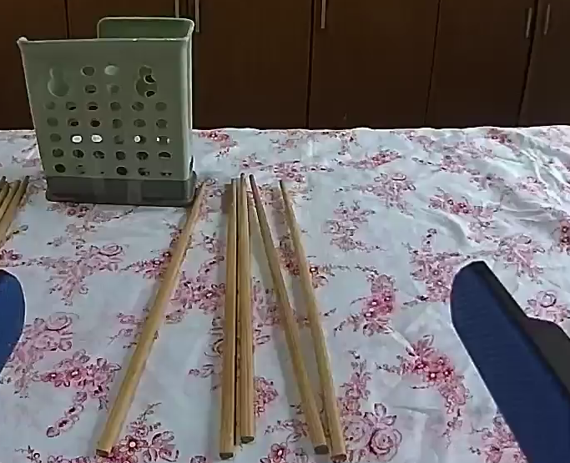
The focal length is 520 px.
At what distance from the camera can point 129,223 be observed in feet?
1.259

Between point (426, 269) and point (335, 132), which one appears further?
point (335, 132)

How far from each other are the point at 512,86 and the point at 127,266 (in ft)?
5.347

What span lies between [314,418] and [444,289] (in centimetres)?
13.7

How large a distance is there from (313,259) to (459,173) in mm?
201

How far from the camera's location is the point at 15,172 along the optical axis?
0.429 meters

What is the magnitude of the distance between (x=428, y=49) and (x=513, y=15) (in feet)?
1.076

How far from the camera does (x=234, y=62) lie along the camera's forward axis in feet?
4.814

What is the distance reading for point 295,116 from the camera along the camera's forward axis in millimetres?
1595

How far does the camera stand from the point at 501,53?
153.5 cm

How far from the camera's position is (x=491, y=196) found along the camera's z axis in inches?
17.61

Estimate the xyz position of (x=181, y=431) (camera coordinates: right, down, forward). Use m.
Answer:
(-0.049, 0.102, 0.242)

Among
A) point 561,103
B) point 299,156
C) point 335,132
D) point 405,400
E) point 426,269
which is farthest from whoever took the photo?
point 561,103

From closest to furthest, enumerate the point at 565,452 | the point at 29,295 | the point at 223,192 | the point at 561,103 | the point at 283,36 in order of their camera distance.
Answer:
1. the point at 565,452
2. the point at 29,295
3. the point at 223,192
4. the point at 283,36
5. the point at 561,103

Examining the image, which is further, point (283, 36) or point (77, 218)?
point (283, 36)

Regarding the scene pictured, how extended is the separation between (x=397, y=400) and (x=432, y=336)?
0.054m

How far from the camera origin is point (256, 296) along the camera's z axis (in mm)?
329

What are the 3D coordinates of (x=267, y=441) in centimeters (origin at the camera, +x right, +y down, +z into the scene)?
(-0.7, 10.6, 24.2)

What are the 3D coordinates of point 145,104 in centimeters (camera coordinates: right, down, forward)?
(-10.1, -9.0, 35.5)

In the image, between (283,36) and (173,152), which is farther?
(283,36)

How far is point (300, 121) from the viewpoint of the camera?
1.607m

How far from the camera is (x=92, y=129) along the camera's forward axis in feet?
1.198

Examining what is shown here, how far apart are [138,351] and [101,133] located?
178mm
